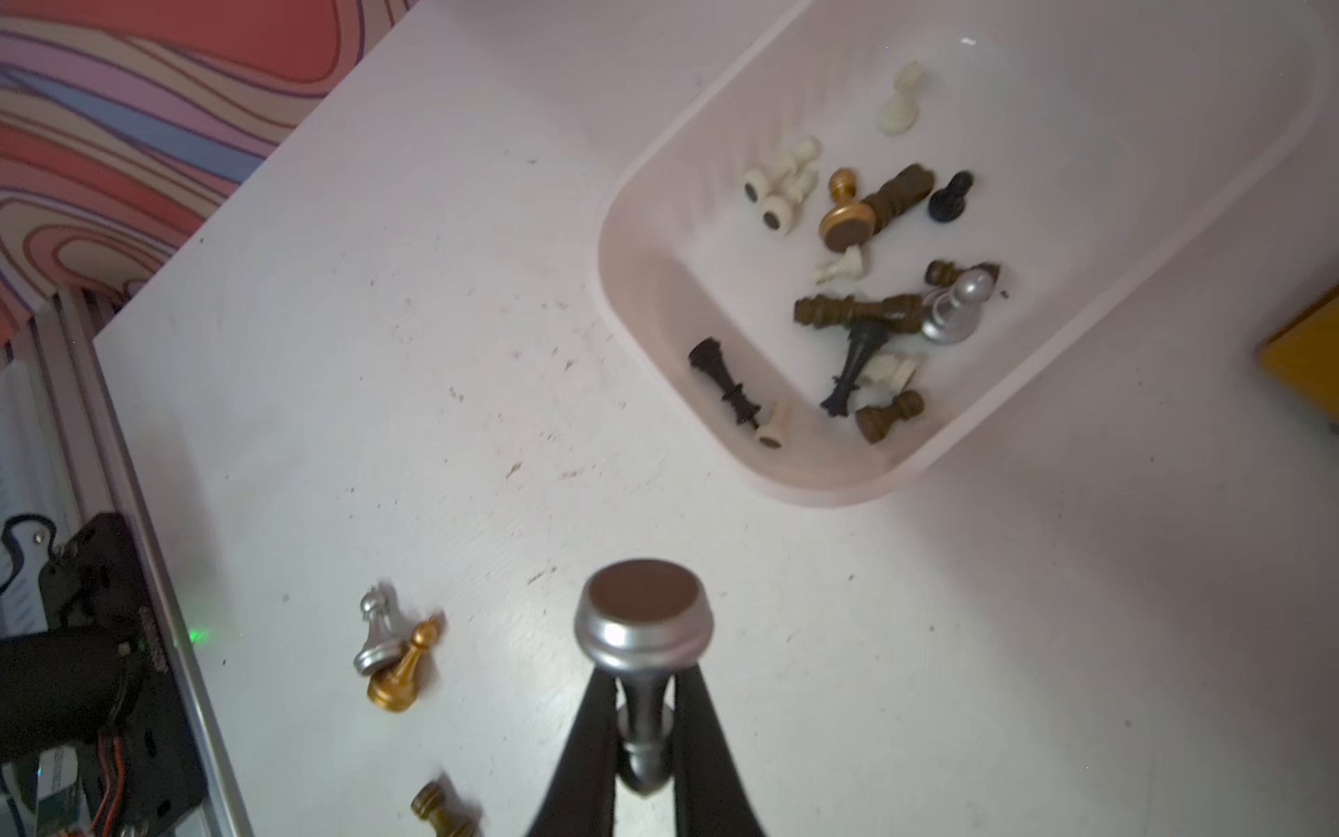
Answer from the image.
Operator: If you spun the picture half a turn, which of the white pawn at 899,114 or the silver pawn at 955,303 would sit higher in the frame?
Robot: the silver pawn
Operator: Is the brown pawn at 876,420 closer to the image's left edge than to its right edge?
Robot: no
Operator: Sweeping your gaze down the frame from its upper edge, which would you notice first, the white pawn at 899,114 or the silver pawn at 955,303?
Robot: the white pawn
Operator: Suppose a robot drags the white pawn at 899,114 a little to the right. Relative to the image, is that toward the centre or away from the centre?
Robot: away from the centre
